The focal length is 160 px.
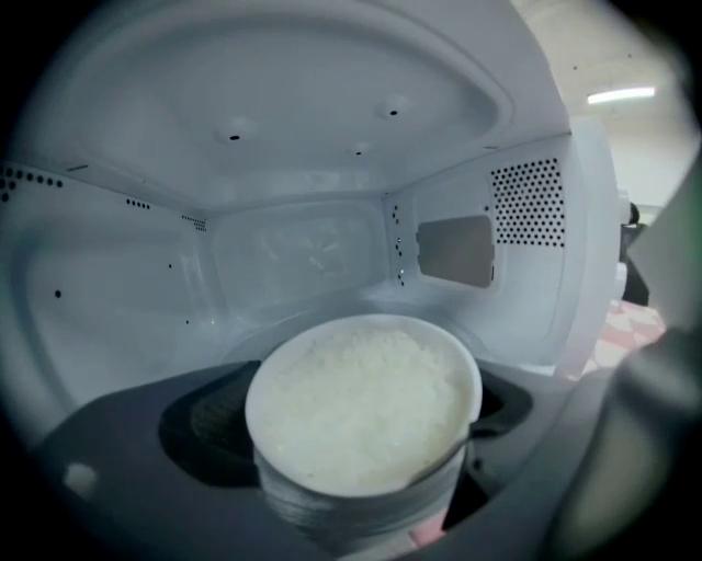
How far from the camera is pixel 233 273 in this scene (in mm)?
200

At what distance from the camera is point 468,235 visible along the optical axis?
144 mm

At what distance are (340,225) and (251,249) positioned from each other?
0.13 meters

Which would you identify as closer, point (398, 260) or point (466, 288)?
point (466, 288)

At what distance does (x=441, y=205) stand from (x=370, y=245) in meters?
0.13

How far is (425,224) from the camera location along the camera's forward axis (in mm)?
201

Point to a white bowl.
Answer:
(361, 404)

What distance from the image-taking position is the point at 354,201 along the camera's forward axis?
251mm

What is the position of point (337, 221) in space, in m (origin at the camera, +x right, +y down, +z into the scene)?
(-0.025, -0.090, 0.245)

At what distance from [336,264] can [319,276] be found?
1.23 inches

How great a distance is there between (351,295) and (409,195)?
0.18m

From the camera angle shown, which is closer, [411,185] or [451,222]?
[451,222]

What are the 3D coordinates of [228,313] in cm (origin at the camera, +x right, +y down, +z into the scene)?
(-17.7, 4.8, 20.0)

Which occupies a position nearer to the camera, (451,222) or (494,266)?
(494,266)

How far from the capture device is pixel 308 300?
9.63 inches

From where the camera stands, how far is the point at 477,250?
0.14 m

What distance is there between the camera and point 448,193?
156 mm

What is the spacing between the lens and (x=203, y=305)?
0.553 ft
